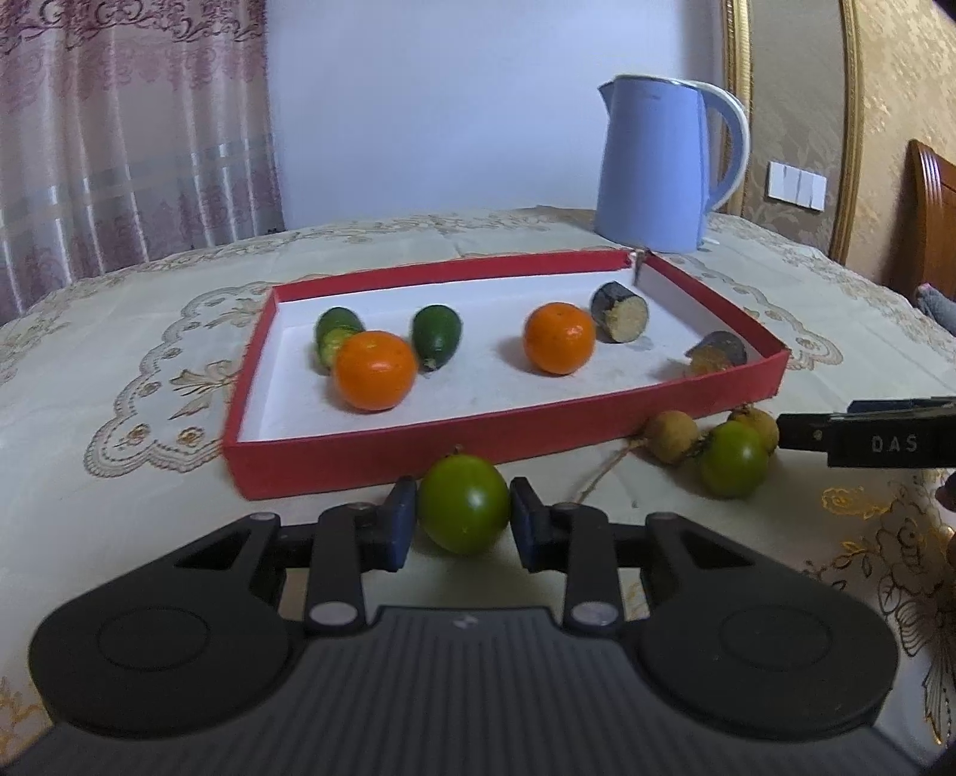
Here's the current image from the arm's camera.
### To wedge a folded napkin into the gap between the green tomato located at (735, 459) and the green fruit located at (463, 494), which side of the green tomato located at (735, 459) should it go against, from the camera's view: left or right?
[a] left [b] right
a

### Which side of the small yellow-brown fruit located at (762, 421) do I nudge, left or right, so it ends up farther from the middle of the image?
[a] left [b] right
a

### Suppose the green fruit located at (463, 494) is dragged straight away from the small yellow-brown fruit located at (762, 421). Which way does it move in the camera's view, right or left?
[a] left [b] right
a

